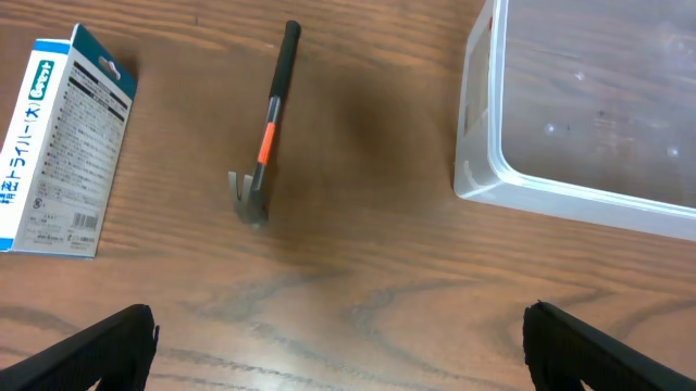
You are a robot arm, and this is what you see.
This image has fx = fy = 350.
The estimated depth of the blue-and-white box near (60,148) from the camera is 22.1 centimeters.
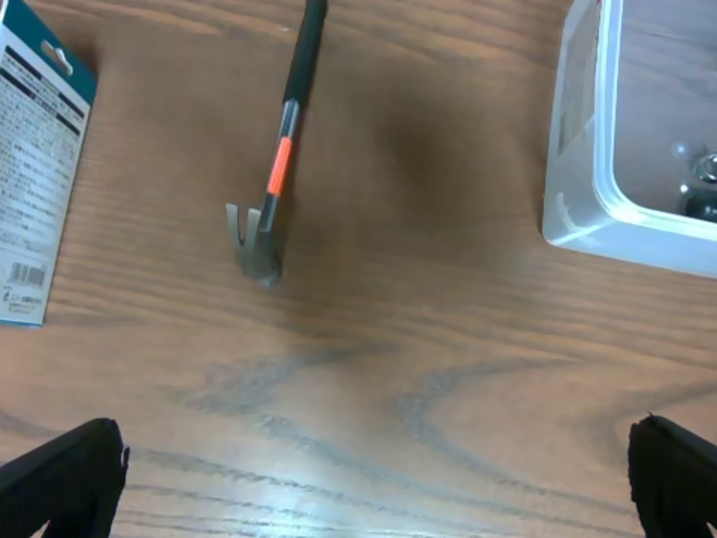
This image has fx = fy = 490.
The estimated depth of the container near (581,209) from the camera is 21.9 centimeters.
